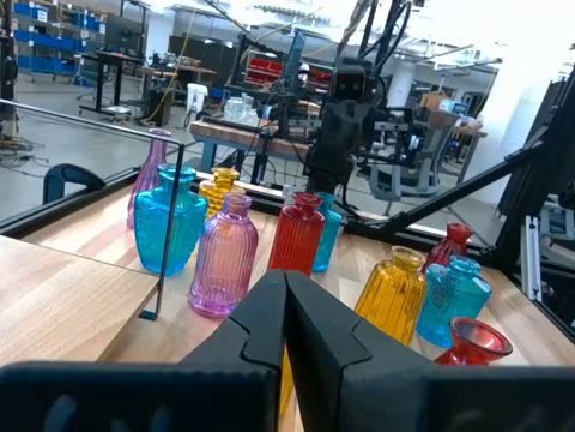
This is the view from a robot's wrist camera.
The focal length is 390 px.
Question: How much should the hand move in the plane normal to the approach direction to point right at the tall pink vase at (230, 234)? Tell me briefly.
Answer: Go 33 millimetres to the left and 93 millimetres down.

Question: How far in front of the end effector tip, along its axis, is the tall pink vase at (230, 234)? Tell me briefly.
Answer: That'd be 266 millimetres.

